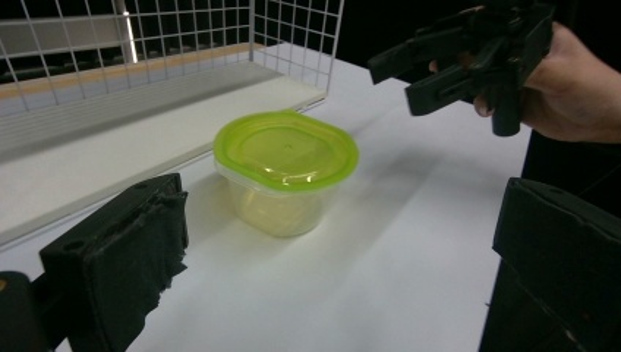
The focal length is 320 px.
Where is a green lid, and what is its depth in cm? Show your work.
Pixel: (290, 153)
Endpoints: (214, 151), (356, 151)
Apparent span = 356 - 214 = 142 px
Actual span ≈ 10.4 cm
Depth = focal length * actual span / apparent span = 320 * 10.4 / 142 = 23.4 cm
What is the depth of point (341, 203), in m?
0.29
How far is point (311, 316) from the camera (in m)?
0.20
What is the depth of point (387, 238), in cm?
26.0
